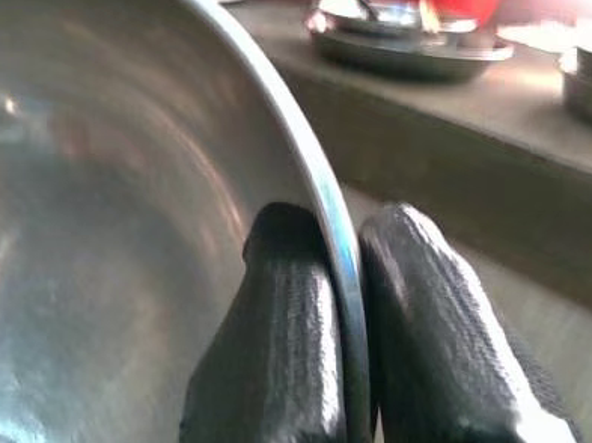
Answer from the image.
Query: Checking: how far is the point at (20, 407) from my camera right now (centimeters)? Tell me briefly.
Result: The point at (20, 407) appears at a camera distance of 13.1 cm.
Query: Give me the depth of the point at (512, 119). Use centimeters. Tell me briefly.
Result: The point at (512, 119) is at a depth of 40.9 cm.
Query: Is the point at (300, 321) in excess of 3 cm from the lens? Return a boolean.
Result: True
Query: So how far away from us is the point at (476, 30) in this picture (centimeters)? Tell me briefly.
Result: The estimated depth of the point at (476, 30) from the camera is 52.3 cm.
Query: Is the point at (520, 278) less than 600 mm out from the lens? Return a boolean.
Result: True
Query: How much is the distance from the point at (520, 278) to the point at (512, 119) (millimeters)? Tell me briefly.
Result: Between the point at (520, 278) and the point at (512, 119), the distance is 107 mm.
